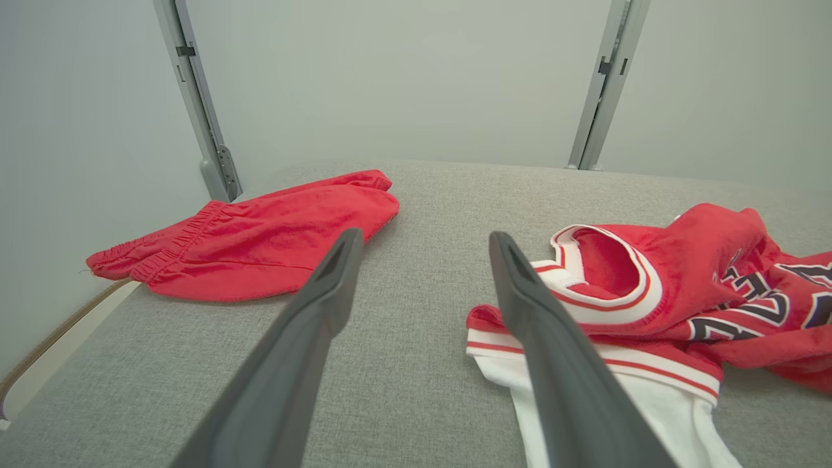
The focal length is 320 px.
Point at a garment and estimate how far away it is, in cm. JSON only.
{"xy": [238, 254], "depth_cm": 27.5}
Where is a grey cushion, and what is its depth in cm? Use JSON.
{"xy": [411, 411], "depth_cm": 19.1}
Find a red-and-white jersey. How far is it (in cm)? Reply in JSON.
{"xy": [689, 293], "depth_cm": 19.7}
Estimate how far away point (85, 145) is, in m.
0.501
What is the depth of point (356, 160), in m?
0.515
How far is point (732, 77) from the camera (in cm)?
68.4
